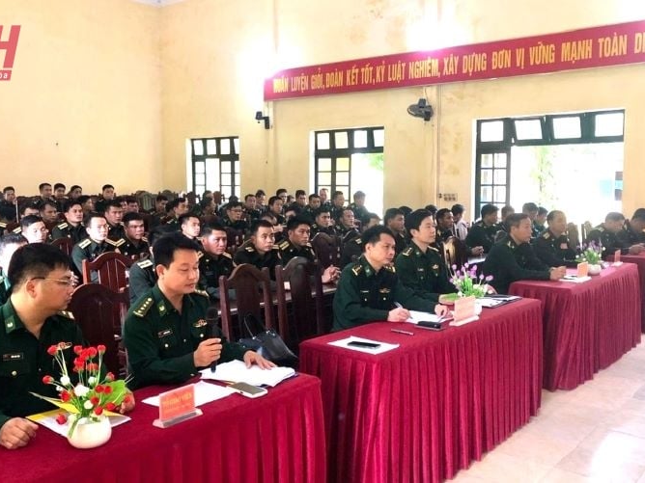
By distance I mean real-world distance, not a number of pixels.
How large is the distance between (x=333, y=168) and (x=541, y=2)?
4.10 metres

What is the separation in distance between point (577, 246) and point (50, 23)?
30.9ft

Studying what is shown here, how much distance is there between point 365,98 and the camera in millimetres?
9956

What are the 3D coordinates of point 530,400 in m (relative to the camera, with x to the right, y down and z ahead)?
(1.18, 0.90, 3.60)

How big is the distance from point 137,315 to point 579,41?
24.1 ft

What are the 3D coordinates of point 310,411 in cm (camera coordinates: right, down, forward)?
(-4, 56, 205)

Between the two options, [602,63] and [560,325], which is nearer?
[560,325]

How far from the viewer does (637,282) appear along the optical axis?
17.1ft

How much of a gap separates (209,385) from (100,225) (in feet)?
10.5

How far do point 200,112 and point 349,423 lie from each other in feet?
34.5

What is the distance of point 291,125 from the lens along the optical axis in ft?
36.0

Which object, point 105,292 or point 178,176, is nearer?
point 105,292

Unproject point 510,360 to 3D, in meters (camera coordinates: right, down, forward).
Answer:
(0.96, 0.60, 3.23)

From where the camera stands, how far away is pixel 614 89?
25.4ft

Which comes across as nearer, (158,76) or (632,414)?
(632,414)

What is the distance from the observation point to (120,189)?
12.2 metres

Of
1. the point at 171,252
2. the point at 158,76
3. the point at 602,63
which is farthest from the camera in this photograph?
the point at 158,76

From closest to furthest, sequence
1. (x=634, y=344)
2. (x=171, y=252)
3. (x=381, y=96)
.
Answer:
(x=171, y=252) → (x=634, y=344) → (x=381, y=96)

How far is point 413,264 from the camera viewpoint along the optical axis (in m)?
3.77

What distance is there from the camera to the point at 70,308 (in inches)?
94.9

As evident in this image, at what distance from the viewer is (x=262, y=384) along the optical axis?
2012 millimetres

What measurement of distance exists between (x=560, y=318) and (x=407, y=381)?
6.30ft

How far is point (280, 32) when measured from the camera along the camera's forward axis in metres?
10.9
